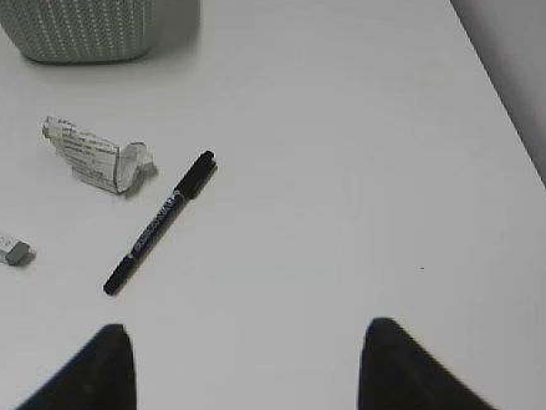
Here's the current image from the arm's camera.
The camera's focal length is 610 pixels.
**Question:** How far should the hand move laterally to line up with the pen?
**Answer:** Left 3.9 centimetres

**Question:** How much farther forward along the tool axis is the pen than the fingertips?
**Answer:** 31.9 centimetres

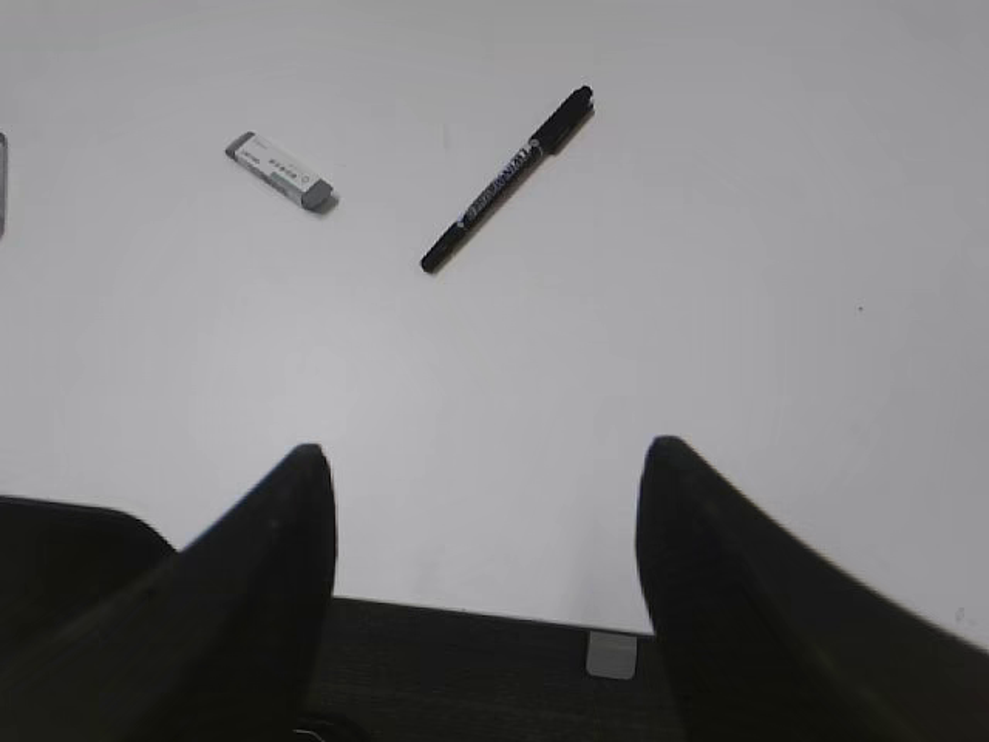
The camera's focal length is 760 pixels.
**Question:** How far should the hand move laterally to line up with the black pen at 550,135?
**Answer:** Right 3.7 centimetres

**Question:** How much farther forward along the tool axis is the black pen at 550,135 than the fingertips?
**Answer:** 30.0 centimetres

